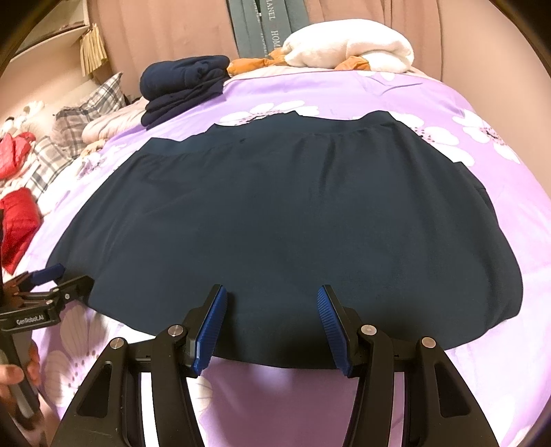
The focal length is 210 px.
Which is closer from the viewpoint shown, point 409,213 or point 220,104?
point 409,213

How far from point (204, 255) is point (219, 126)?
0.305 metres

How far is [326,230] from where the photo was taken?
0.151 meters

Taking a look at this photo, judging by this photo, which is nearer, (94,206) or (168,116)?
(94,206)

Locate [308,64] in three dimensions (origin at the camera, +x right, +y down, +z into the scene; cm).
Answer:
(12.2, -60.7, 56.1)

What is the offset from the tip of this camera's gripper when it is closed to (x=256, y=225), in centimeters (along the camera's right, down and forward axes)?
(-1.5, -4.4, 3.1)

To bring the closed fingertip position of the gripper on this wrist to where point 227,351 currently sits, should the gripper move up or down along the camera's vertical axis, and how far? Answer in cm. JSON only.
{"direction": "down", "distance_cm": 3.4}

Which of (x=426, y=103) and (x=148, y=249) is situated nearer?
(x=148, y=249)

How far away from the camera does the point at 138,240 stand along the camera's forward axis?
0.566ft

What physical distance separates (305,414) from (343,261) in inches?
3.98

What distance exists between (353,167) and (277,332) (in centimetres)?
16.2

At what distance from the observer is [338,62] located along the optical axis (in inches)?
20.18

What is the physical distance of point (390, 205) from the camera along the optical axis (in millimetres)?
151

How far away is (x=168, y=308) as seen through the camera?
5.11 inches

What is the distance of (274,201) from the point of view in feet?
0.561

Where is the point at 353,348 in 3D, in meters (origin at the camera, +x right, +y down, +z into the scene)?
(0.030, 0.042, 0.067)

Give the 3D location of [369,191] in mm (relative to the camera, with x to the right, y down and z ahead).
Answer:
(80, -38, 164)

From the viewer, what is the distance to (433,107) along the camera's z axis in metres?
0.359

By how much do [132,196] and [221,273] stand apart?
0.204 meters

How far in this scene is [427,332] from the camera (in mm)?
92

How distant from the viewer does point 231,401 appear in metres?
0.098

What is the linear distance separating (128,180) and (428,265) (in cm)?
38.4

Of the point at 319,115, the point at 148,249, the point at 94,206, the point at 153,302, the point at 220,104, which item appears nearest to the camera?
the point at 153,302

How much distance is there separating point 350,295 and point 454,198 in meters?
0.127

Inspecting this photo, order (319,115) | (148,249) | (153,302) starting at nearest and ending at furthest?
(153,302) < (148,249) < (319,115)

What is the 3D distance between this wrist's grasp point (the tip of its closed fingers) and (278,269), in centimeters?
1.6

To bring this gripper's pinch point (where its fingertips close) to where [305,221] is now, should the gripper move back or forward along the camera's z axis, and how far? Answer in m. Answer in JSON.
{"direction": "forward", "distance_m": 0.027}
